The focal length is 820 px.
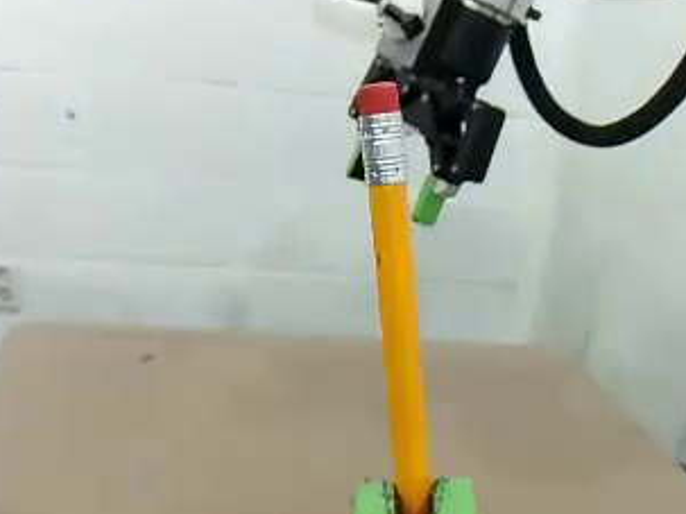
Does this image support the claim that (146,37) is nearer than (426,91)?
No

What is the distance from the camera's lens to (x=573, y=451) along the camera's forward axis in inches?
25.95

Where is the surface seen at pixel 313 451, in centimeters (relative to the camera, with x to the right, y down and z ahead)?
(-2.3, 14.7, 61.0)

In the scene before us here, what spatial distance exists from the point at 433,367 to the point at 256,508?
305mm

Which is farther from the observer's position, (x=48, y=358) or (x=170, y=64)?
(x=170, y=64)

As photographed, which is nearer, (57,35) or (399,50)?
(399,50)

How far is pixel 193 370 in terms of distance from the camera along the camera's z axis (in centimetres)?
70.8

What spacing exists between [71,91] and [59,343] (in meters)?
0.982

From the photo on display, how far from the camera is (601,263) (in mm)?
1802

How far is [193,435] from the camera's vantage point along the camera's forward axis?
0.607 meters

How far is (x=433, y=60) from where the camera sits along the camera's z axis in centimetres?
56.7

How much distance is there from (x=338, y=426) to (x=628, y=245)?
4.358ft

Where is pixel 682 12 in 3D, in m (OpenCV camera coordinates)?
(0.732, -0.542, 1.632)

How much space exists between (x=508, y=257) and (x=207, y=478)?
130.4cm

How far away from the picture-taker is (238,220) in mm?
1701

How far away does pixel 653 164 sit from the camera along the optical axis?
68.59 inches

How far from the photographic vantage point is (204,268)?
5.668 ft

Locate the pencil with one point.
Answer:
[395, 297]
